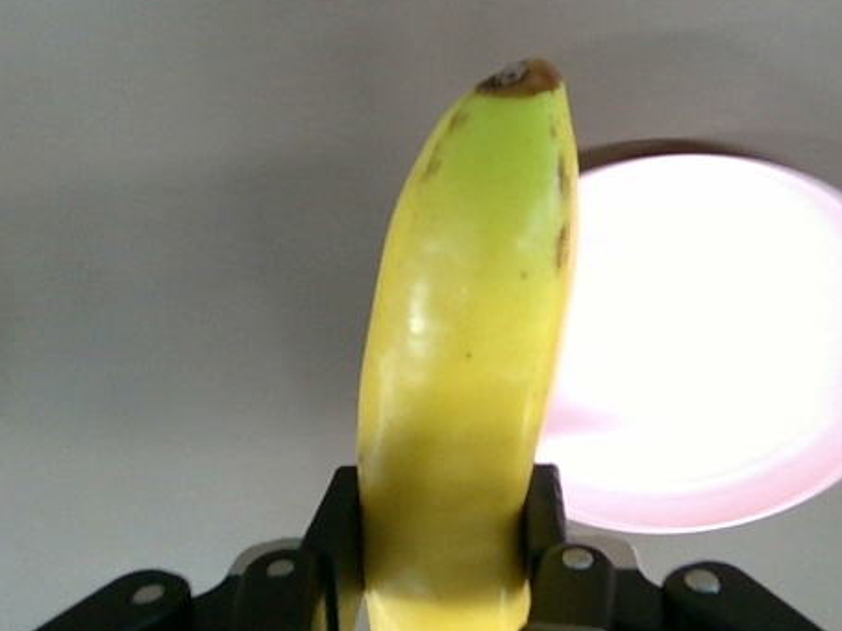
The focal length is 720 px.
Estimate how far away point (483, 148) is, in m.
0.124
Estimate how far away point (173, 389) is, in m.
0.355
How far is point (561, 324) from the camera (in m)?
0.134
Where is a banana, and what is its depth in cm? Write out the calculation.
Position in the image: (478, 256)
Edges: (365, 358), (551, 382)
Size in pixels = sqrt((551 - 365)**2 + (382 - 358)**2) = 188 px
Actual size ~ 3.5 cm
Distance = focal length * actual size / size in pixels = 720 * 3.5 / 188 = 13.4 cm
